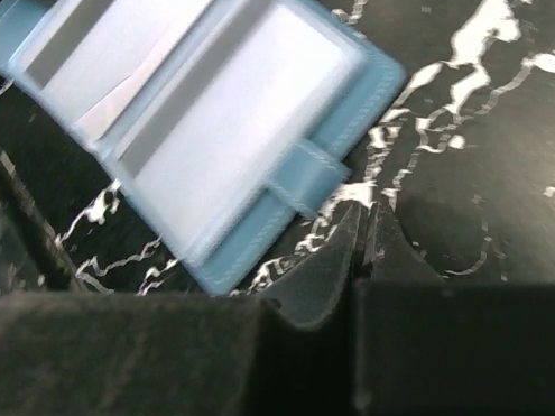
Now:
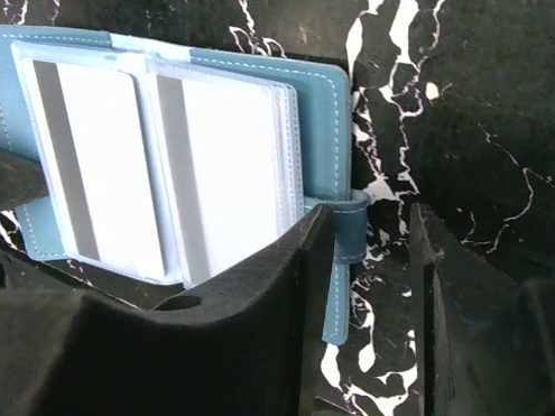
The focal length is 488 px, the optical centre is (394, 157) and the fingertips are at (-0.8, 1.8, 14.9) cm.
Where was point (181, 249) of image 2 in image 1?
[135, 128]
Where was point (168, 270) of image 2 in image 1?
[104, 138]
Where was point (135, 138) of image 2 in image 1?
[190, 14]
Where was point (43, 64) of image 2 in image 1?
out of view
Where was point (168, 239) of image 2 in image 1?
[132, 113]
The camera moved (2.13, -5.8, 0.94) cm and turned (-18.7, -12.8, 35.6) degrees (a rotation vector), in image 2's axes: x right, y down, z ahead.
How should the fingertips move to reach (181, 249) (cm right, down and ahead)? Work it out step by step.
Match in image 1: (135, 128)
Lens distortion: small
Without the rotation = (135, 128) rotated by (18.7, 12.8, -35.6) degrees = (235, 99)
Parallax in y = 99 − 249 = -150 px
Pixels from centre = 99 − 157 = -58 px
Depth = (focal length × move down − pixels from centre × move ahead) / parallax = (488 × (-5.8) − (-58) × 0.94) / (-150) = (-2830.4 − (-54.52)) / (-150) = -2775.88 / (-150) = 18.5 cm
Right of the camera = (x − centre x) × depth / focal length = (181 − 394) × 18.5 / 488 = -8.1 cm
Down from the camera = (y − centre y) × depth / focal length = (249 − 157) × 18.5 / 488 = 3.5 cm
Offset = (right, down, depth) − fingertips = (-8.1, 3.5, 18.5) − (-0.8, 1.8, 14.9) = (-7.3, 1.7, 3.6) cm
Would the fingertips close on that exact spot? no
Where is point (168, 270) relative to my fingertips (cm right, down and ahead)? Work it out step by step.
Match in image 1: (104, 138)
Lens distortion: small
Without the rotation = (104, 138) rotated by (18.7, 12.8, -35.6) degrees = (221, 122)
Parallax in y = 122 − 270 = -148 px
Pixels from centre = 122 − 157 = -35 px
Depth = (focal length × move down − pixels from centre × move ahead) / parallax = (488 × (-5.8) − (-35) × 0.94) / (-148) = (-2830.4 − (-32.9)) / (-148) = -2797.5 / (-148) = 18.9 cm
Right of the camera = (x − centre x) × depth / focal length = (168 − 394) × 18.9 / 488 = -8.8 cm
Down from the camera = (y − centre y) × depth / focal length = (270 − 157) × 18.9 / 488 = 4.4 cm
Offset = (right, down, depth) − fingertips = (-8.8, 4.4, 18.9) − (-0.8, 1.8, 14.9) = (-8.0, 2.6, 4.0) cm
Would the fingertips close on that exact spot? no
